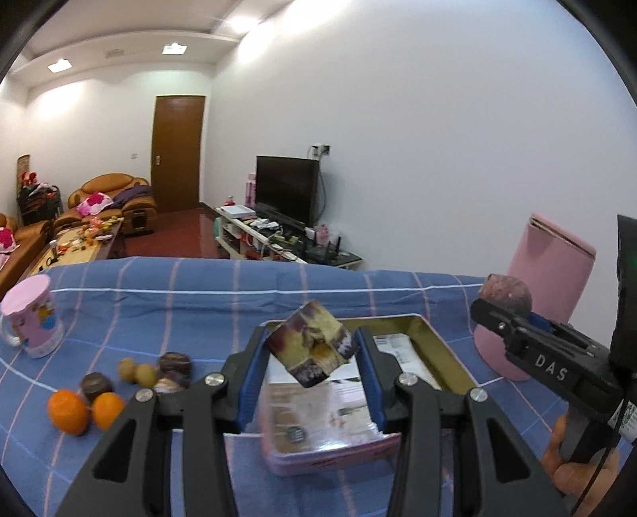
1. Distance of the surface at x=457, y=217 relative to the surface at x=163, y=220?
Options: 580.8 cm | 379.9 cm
379.9 cm
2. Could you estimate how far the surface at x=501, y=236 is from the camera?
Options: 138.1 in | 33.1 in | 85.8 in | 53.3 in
33.1 in
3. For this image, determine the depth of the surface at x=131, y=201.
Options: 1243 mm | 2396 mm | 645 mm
2396 mm
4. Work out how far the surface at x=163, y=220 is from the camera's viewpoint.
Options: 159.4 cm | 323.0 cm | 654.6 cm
323.0 cm
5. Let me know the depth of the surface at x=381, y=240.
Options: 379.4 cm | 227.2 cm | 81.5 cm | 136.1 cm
136.1 cm
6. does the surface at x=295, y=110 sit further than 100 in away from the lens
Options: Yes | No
No
